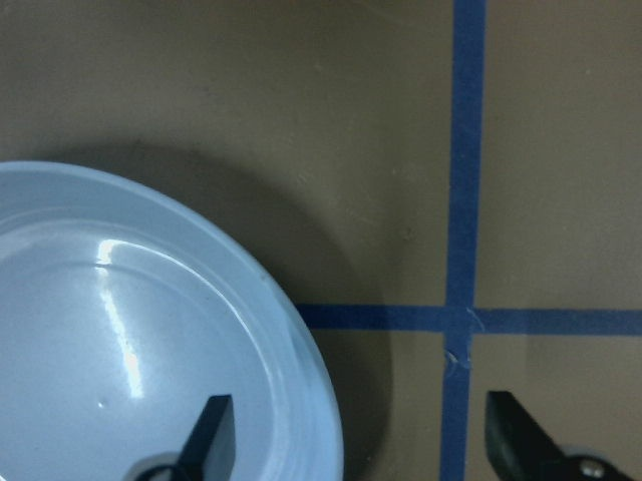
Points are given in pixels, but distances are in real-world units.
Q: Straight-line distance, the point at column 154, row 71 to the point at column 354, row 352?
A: Roughly 123 millimeters
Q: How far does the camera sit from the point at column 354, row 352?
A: Roughly 175 millimeters
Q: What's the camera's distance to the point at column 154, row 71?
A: Roughly 159 millimeters
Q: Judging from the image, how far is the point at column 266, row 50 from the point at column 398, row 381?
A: Roughly 127 millimeters
